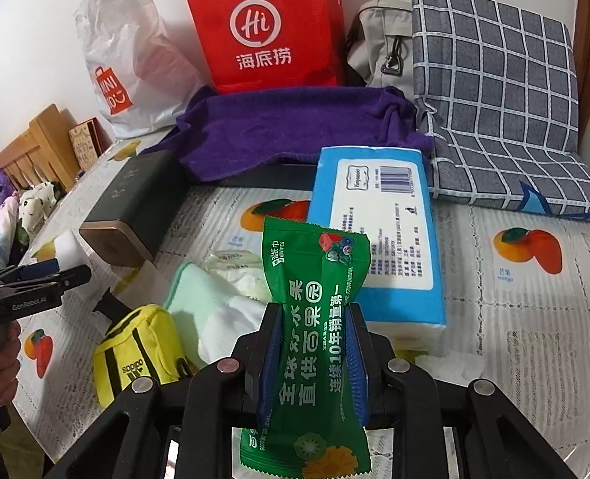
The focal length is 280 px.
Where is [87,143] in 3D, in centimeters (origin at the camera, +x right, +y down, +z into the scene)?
(-69.7, -31.5, 72.2)

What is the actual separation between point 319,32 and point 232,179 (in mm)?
260

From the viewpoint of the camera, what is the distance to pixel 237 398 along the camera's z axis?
0.220ft

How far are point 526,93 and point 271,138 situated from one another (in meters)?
0.365

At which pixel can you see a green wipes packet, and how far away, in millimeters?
(317, 322), 110 millimeters

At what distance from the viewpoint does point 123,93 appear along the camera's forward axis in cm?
39.2

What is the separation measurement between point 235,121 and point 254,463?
45.5 cm

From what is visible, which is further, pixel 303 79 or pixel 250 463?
pixel 303 79

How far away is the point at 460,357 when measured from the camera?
0.533ft

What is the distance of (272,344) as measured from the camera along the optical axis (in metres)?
0.088

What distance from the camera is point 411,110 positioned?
0.315 m

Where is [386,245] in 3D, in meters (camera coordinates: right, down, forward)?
(0.055, 0.004, 0.166)

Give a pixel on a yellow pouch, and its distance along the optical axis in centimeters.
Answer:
(137,352), 16.8 centimeters

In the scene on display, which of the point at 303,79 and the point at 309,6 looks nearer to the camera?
the point at 309,6

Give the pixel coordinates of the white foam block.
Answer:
[70,246]

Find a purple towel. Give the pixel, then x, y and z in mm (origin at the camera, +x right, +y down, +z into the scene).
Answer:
(289, 133), at (-9, -146, 375)

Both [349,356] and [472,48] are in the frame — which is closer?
[349,356]

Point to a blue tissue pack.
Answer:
(377, 239)

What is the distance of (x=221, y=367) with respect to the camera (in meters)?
0.075

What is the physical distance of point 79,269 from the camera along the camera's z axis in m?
0.220

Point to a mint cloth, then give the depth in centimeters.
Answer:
(199,299), 19.0 centimeters

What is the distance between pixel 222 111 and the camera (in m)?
0.444

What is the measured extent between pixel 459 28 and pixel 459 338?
35.1 centimetres
